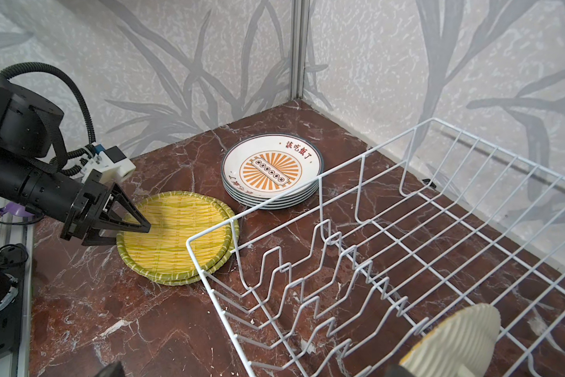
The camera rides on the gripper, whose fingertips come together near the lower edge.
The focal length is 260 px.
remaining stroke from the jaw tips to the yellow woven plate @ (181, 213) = 36.8 cm
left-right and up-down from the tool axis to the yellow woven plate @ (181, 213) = 13.1 cm to the left, 10.4 cm down
